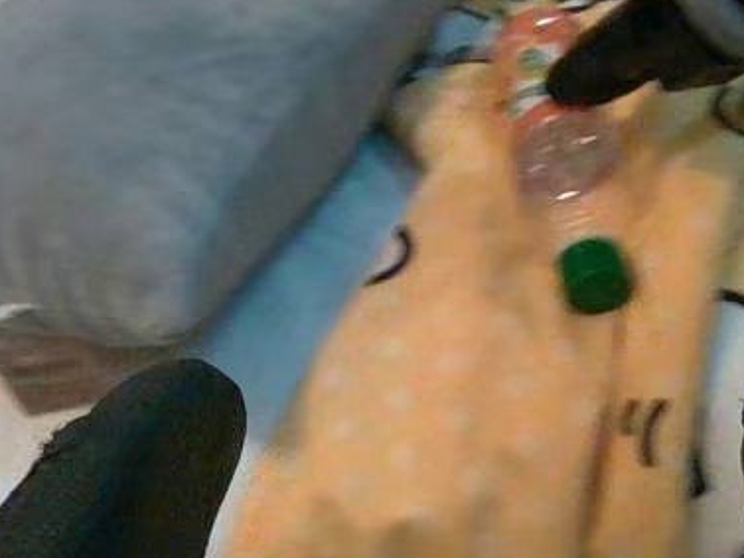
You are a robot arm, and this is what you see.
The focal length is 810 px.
Measuring x from the photo's centre, increasing to the left, is the bottle @ 565,146's horizontal error negative or positive? Negative.
Does dragging the bottle @ 565,146 leftward take it away from the middle of the image? No.
If y coordinates were measured upward from the bottom edge of the photo, which of the green cap @ 591,265 or the bottle @ 565,146 would have the smaller y? The green cap.
